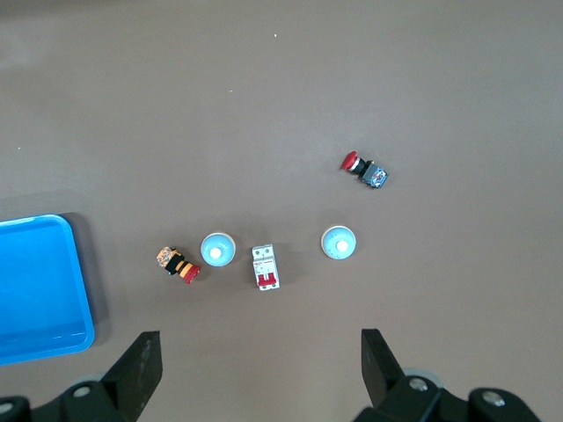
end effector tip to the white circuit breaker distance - 44.3 centimeters
